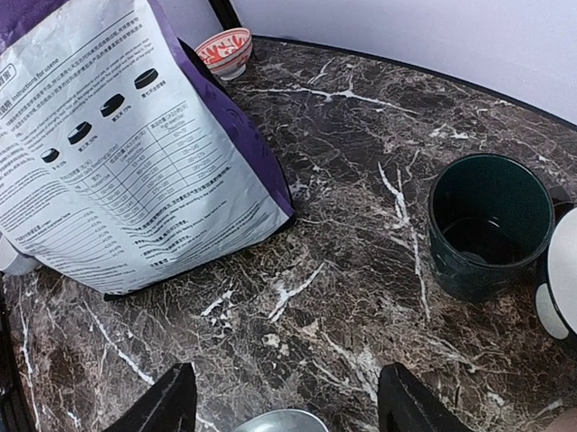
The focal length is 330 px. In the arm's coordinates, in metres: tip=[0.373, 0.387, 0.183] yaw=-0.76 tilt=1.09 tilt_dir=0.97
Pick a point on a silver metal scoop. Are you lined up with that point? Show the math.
Silver metal scoop: pixel (285, 425)
Going straight down, the gripper lands at: (354, 401)
Gap right in the picture ≈ -0.039 m
Gap up in the picture ≈ -0.016 m
Picture right, in the arm's axes = (cos(yaw), sin(yaw)) = (cos(-0.76), sin(-0.76)) = (0.725, -0.689)
Picture up, in the arm's axes = (-sin(yaw), cos(yaw)) = (0.689, 0.725)
Move = gap right × picture right + gap up × picture up = -0.039 × (0.725, -0.689) + (-0.016) × (0.689, 0.725) = (-0.039, 0.015) m
Goal = tip + move = (0.373, 0.387) + (-0.039, 0.015) = (0.334, 0.402) m
Length of the move = √((-0.039)² + 0.015²) = 0.042 m
Lined up (within 0.02 m)? 0.042 ≥ 0.02, so no
